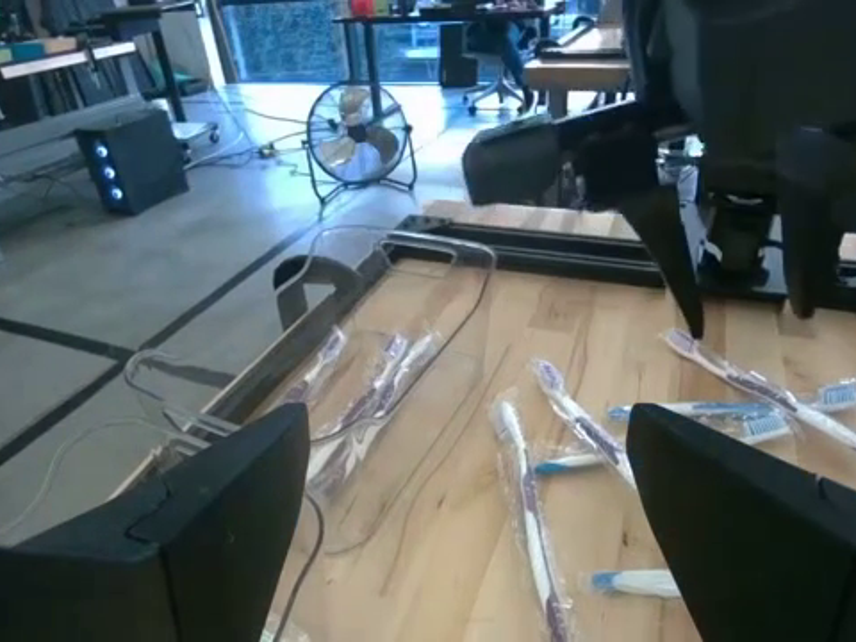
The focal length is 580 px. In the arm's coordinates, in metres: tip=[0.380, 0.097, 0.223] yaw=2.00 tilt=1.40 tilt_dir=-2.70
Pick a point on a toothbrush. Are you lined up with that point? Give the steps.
Toothbrush: pixel (749, 382)
Going straight down, the gripper lands: below the image
Offset right in the image: about 0.231 m
Offset up in the image: about 0.294 m
Image right, in the arm's axes = (cos(yaw), sin(yaw)) = (cos(2.00), sin(2.00)) = (-0.416, 0.909)
Image up, in the arm's axes = (-sin(yaw), cos(yaw)) = (-0.909, -0.416)
Move = offset right * image right + offset up * image up = 0.231 * (-0.416, 0.909) + 0.294 * (-0.909, -0.416) = (-0.363, 0.088) m
New position = tip + move = (0.380, 0.097) + (-0.363, 0.088) = (0.017, 0.185) m
Distance to move = sqrt((-0.363)^2 + 0.088^2) = 0.374 m
Lined up (within 0.02 m)? 0.374 >= 0.02, so no
